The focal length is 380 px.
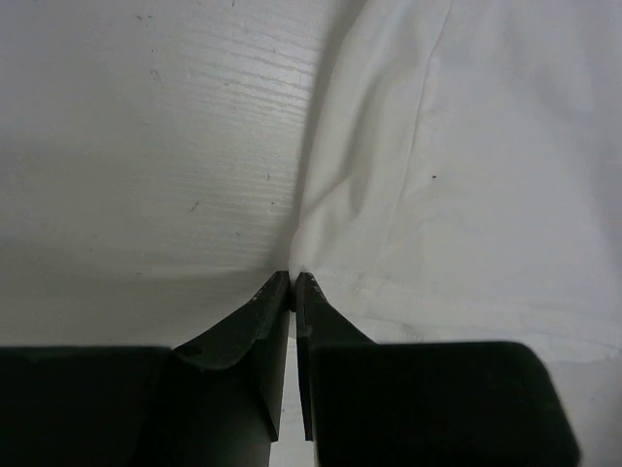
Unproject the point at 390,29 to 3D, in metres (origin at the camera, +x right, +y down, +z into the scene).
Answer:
(0.034, -0.082, 0.147)

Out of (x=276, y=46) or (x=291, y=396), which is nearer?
(x=276, y=46)

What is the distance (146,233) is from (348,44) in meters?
0.103

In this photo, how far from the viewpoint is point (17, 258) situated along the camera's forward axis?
122 millimetres

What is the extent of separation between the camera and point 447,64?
159mm

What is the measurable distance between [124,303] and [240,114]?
8.0cm

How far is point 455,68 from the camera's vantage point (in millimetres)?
161

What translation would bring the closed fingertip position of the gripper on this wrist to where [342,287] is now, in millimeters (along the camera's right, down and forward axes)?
(22, 5, 17)

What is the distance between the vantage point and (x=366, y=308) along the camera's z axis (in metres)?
0.174

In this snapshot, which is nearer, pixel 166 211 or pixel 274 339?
pixel 274 339

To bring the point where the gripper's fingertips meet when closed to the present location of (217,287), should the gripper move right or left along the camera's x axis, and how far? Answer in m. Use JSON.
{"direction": "left", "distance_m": 0.029}

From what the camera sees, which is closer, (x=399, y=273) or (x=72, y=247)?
(x=72, y=247)

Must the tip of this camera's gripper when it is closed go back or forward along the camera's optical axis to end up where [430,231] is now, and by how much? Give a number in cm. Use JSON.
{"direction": "forward", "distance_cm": 2.7}

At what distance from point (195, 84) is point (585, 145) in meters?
0.201

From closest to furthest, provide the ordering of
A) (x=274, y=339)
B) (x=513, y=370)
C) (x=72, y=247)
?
(x=513, y=370), (x=274, y=339), (x=72, y=247)

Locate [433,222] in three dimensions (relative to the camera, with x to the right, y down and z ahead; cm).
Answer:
(6.1, -0.8, 17.6)

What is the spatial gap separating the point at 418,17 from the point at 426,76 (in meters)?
0.022

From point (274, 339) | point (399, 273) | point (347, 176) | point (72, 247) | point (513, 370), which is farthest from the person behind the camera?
point (399, 273)

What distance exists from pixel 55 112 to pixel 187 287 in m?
0.072

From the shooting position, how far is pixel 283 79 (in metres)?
0.138

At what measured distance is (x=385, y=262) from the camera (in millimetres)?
171

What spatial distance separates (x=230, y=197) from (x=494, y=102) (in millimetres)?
128

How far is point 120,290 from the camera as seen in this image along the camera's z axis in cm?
13.5

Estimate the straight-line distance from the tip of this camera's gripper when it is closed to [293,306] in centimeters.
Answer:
1.2

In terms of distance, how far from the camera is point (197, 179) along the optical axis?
136 millimetres

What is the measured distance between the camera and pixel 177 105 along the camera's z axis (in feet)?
0.419

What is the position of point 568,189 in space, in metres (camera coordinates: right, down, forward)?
(0.144, -0.027, 0.204)
